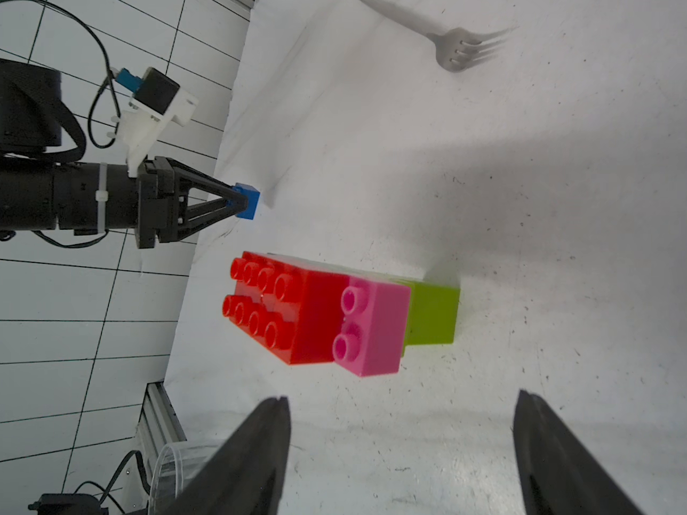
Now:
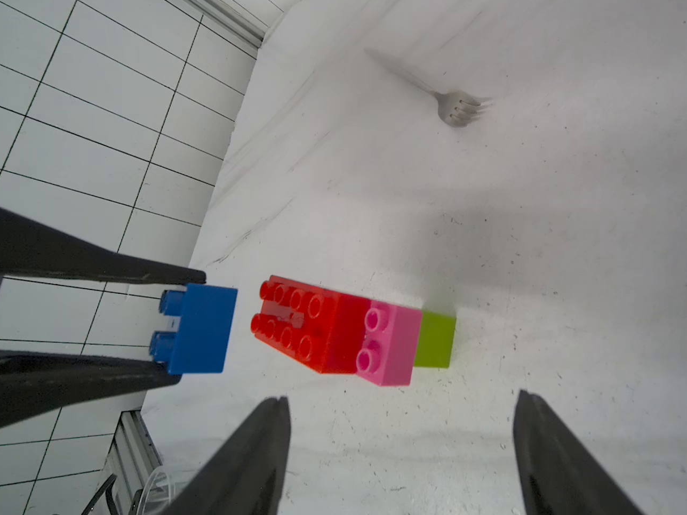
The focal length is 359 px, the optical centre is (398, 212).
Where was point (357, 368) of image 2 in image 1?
[333, 356]
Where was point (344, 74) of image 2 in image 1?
[336, 26]
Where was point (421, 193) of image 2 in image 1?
[419, 151]
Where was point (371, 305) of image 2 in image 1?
[349, 283]
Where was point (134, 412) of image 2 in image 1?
[159, 384]
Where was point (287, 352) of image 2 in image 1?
[257, 338]
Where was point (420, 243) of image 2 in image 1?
[419, 208]
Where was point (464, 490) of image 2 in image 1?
[471, 475]
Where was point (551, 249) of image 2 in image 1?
[567, 207]
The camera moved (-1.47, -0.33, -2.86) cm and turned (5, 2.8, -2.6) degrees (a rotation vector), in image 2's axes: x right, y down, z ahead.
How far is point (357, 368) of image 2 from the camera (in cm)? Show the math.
Match in image 1: (333, 356)
Lens distortion: small, but non-square pixels can throw off triangulation
Depth ≈ 15.9 cm
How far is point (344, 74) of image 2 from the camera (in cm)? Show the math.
Match in image 1: (336, 26)
Lens distortion: small, but non-square pixels can throw off triangulation
Depth ≈ 44.9 cm
